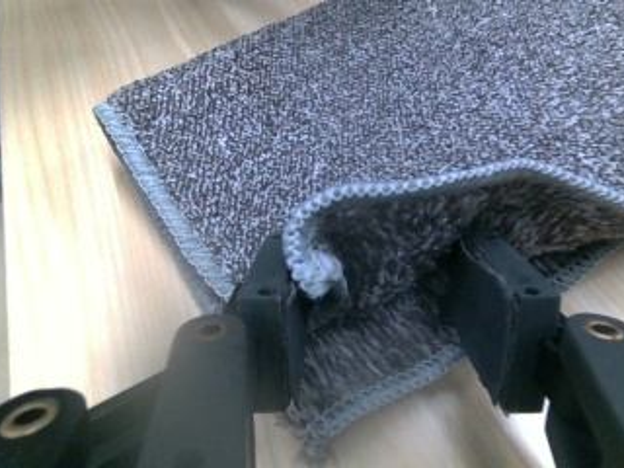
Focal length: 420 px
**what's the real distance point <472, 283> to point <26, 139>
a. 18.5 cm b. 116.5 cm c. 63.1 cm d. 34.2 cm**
a. 18.5 cm

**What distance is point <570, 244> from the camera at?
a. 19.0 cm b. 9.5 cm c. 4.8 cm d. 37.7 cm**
b. 9.5 cm

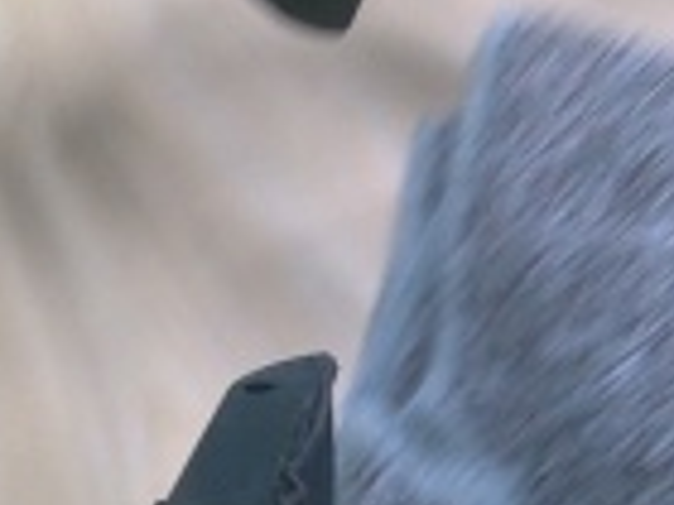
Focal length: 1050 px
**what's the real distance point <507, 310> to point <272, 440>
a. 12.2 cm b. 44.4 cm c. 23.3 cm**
a. 12.2 cm

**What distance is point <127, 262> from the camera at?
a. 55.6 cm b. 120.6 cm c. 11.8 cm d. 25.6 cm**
d. 25.6 cm

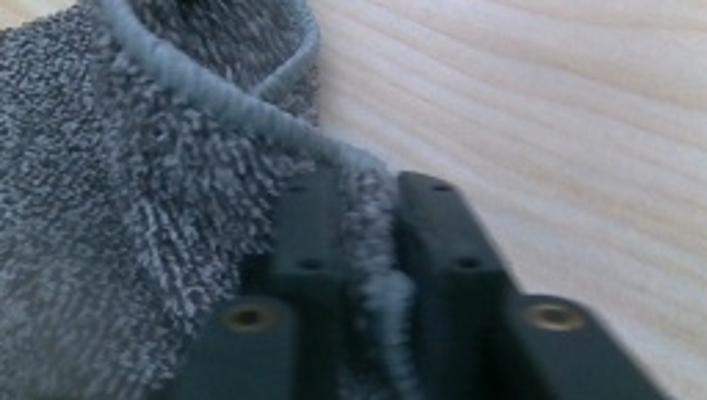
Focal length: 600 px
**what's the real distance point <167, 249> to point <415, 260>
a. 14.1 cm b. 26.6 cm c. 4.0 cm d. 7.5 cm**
c. 4.0 cm

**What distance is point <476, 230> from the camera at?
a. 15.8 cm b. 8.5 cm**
b. 8.5 cm

